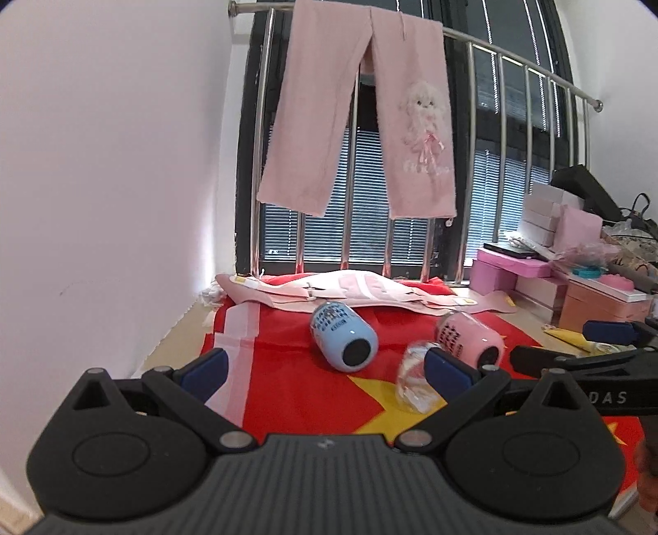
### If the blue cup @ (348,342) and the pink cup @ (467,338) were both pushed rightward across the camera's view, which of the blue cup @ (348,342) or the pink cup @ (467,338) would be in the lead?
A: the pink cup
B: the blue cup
A: the pink cup

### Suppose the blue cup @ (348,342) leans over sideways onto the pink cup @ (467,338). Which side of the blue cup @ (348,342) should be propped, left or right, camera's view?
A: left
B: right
B: right

